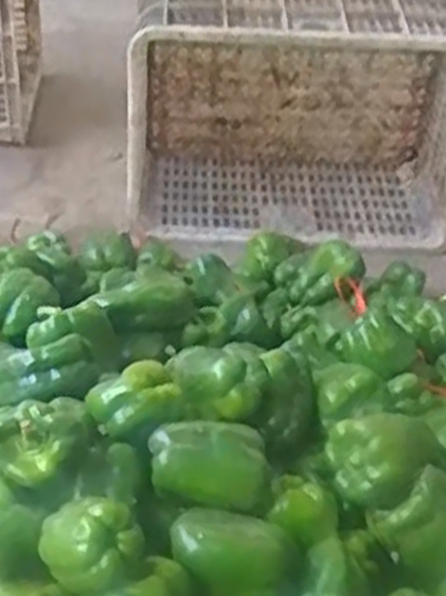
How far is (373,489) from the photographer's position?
100.7cm

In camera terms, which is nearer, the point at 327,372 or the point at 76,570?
the point at 76,570

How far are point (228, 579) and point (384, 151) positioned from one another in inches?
54.15

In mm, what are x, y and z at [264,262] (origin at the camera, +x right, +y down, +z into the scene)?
(69, -59, 1615)

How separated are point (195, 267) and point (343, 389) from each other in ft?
1.52

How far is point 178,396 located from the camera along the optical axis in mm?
984

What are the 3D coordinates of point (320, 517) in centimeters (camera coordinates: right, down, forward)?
(9.8, 22.1, 95.1)

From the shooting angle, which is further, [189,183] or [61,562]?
[189,183]

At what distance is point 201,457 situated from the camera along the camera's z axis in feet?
3.02

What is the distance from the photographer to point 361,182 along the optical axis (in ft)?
6.60

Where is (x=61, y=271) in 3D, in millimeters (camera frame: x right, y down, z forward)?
(-246, -40, 1437)

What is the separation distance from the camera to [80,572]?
0.78 metres

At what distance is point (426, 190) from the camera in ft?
6.33

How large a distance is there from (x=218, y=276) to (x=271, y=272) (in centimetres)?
14.1

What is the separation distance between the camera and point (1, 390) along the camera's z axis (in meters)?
1.02

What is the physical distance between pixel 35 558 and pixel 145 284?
498 millimetres

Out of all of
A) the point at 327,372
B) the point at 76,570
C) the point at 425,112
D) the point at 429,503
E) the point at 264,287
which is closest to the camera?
the point at 76,570

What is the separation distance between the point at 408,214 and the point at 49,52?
1106 millimetres

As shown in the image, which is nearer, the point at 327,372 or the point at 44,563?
the point at 44,563

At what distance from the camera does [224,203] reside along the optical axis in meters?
1.88

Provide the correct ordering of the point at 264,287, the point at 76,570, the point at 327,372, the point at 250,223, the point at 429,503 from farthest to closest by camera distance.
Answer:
the point at 250,223
the point at 264,287
the point at 327,372
the point at 429,503
the point at 76,570

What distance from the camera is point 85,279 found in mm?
1454

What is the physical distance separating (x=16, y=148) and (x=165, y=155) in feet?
1.05
